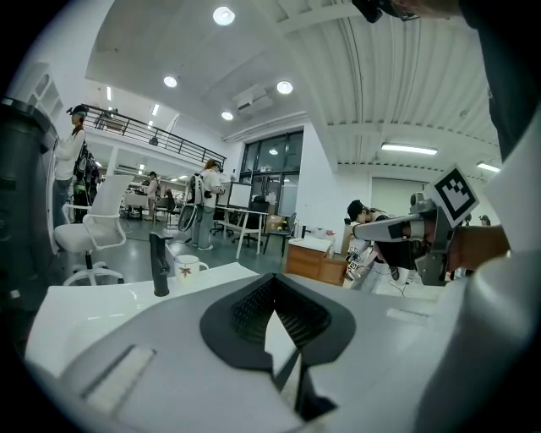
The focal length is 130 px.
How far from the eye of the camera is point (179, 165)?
439.2 centimetres

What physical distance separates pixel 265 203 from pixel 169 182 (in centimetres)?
472.8

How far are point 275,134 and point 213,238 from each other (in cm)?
493.0

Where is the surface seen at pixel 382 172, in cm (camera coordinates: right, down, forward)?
(324.9, -121.9, 295.9)

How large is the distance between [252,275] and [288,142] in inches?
222.13

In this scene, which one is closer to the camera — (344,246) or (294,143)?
(344,246)

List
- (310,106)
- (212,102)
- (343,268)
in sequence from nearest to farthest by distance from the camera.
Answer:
(343,268) → (310,106) → (212,102)

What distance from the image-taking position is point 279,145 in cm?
521.1

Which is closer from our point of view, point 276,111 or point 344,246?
point 344,246

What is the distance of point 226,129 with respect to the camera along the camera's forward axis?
18.867 feet

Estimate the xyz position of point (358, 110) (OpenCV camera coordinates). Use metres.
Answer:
(1.378, -1.650, 1.447)

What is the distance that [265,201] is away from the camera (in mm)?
2920

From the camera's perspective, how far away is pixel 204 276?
1.320 ft

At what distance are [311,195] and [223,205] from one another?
289.8cm

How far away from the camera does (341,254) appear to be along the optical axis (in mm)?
3472

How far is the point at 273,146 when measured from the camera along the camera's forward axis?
17.612ft

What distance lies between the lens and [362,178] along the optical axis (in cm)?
327.9

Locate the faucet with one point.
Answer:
(159, 265)
